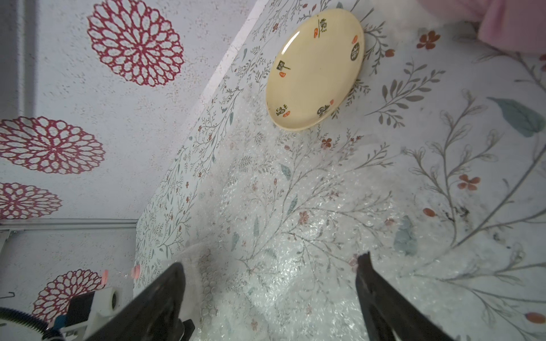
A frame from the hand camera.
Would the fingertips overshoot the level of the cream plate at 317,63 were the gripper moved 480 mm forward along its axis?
yep
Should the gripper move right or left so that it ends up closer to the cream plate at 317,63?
right
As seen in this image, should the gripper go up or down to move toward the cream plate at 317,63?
up
